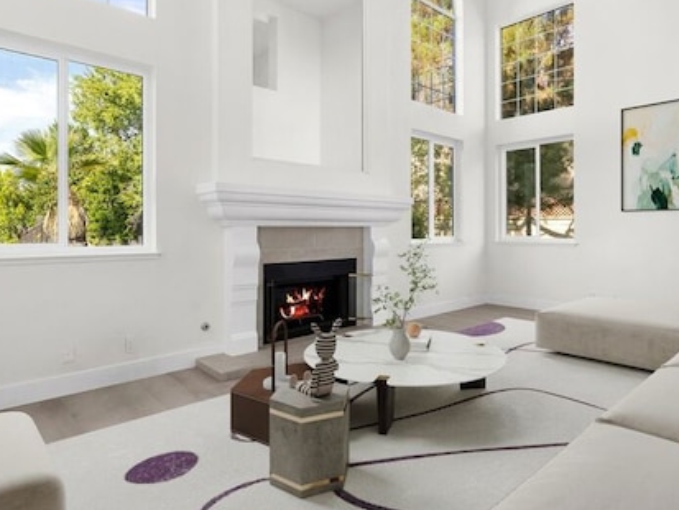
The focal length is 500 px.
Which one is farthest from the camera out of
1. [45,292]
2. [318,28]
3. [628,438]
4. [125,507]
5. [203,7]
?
[318,28]

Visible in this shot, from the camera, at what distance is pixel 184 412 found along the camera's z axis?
3040 mm

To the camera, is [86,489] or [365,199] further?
[365,199]

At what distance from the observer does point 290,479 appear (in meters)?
2.06

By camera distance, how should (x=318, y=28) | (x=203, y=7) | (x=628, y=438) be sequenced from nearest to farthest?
1. (x=628, y=438)
2. (x=203, y=7)
3. (x=318, y=28)

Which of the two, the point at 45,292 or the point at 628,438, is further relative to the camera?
the point at 45,292

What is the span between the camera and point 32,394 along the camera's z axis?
10.7ft

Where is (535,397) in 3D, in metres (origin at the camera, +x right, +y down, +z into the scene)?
(1.23, 0.88, 3.09)

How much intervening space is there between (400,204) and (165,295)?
2512 millimetres

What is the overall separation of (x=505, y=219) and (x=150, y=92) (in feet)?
15.4

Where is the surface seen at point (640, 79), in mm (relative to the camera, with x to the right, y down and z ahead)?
(3252, -1893, 5093)

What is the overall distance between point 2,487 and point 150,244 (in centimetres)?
252

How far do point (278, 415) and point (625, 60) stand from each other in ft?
17.7

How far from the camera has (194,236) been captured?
3.95 m

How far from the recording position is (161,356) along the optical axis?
3.80m

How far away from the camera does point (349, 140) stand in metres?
4.91

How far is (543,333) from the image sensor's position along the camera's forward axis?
158 inches

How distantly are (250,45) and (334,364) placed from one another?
301 centimetres

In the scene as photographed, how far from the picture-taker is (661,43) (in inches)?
194

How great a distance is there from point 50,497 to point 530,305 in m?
5.69

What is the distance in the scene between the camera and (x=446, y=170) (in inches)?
250

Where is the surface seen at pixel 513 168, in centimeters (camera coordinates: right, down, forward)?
(234, -116, 648)
